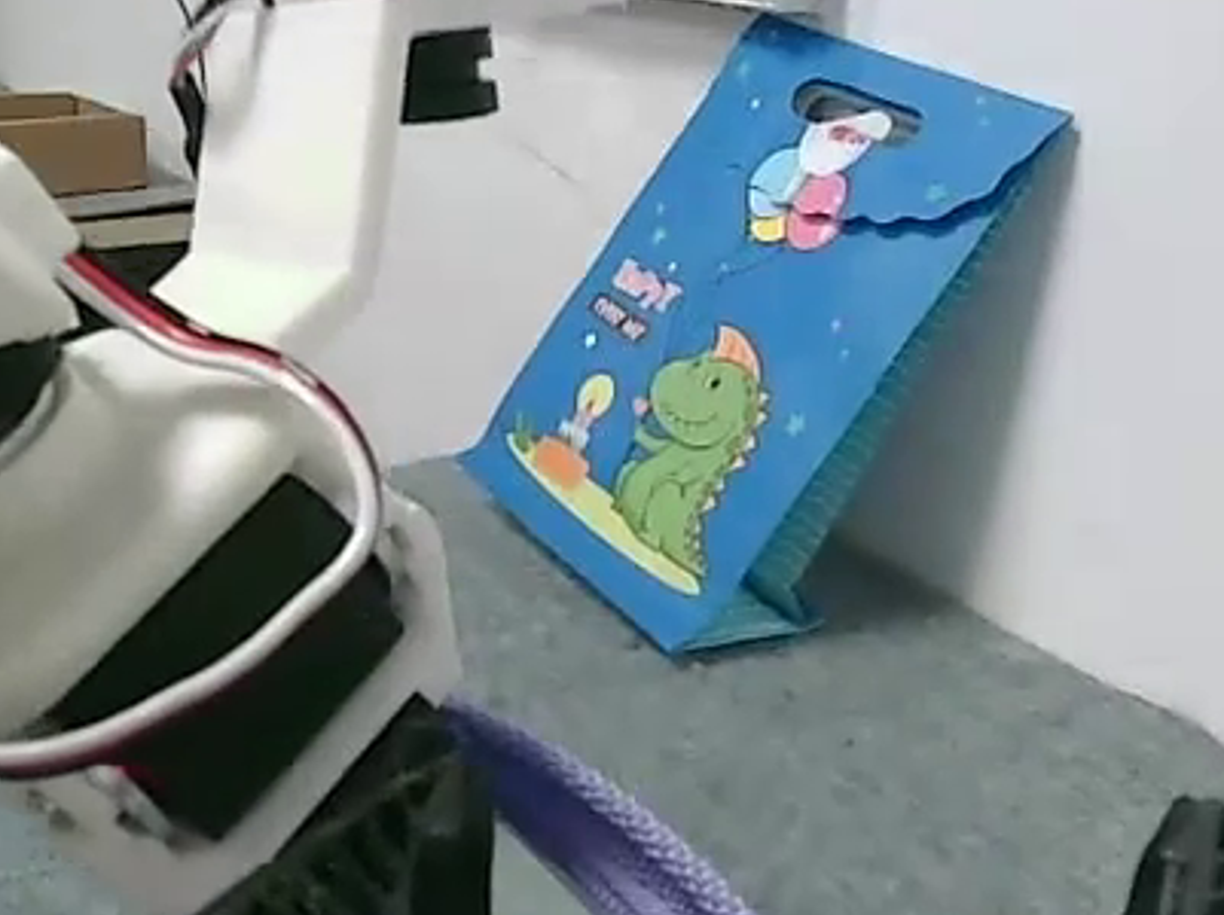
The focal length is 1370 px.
### So how long's the blue bag @ (785, 340)?
[A] 0.256 m [B] 0.096 m [C] 0.419 m [D] 0.156 m
A

